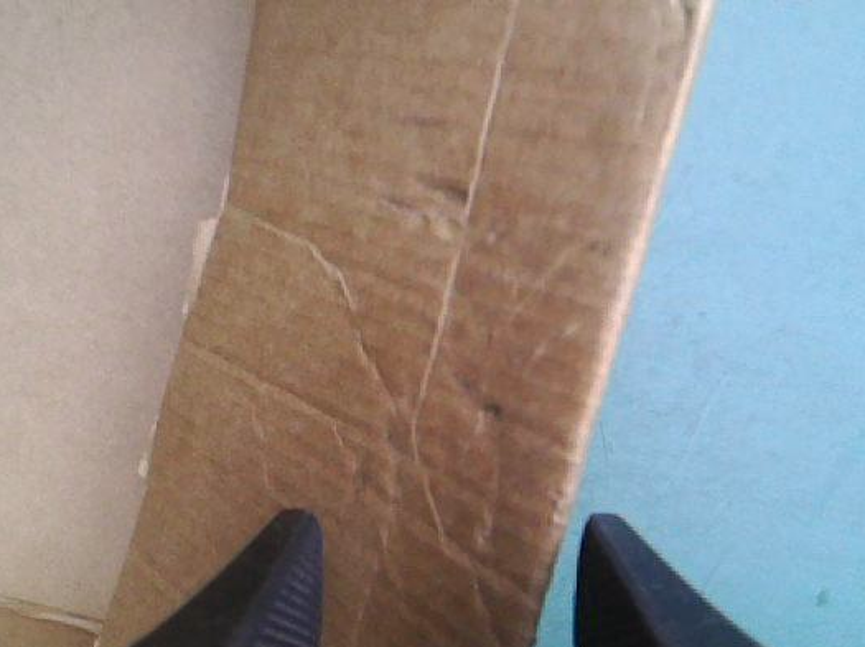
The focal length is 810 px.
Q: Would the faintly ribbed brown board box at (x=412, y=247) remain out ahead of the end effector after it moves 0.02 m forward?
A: Yep.
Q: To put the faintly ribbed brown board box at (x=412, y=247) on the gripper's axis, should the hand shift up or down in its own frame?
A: Up.
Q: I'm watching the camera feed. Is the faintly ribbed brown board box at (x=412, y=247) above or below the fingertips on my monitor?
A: Above.
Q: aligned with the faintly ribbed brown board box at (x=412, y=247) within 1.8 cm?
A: Nope.
